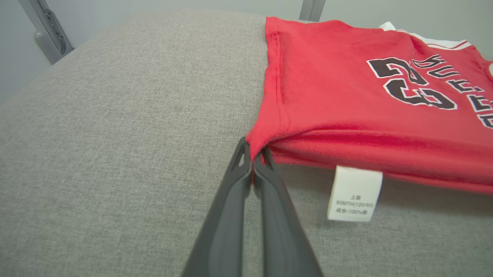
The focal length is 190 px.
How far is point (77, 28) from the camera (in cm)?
74.2
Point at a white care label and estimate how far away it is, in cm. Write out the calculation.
Location: (356, 186)
Opposite edges: (349, 220), (360, 169)
Apparent size = sqrt((360 - 349)**2 + (220 - 169)**2) = 52 px
True size ~ 3.1 cm
Distance = focal length * true size / apparent size = 190 * 3.1 / 52 = 11.3 cm
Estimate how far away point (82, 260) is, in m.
0.105
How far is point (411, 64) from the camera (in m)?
0.246
